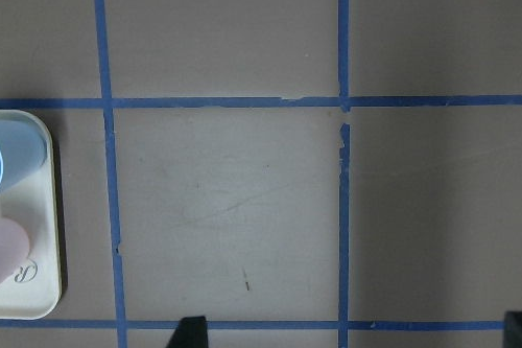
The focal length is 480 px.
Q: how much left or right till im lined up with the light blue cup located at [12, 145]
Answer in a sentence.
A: I need to move sideways to line up with the light blue cup located at [12, 145], and the move is 28.7 cm left.
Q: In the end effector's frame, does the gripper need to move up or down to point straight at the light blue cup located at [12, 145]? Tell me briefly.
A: Move up.
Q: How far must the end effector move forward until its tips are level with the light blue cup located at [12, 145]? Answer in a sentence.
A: Ignoring sideways offset, the light blue cup located at [12, 145] is ahead of the fingertips along the tool axis by 27.7 cm.
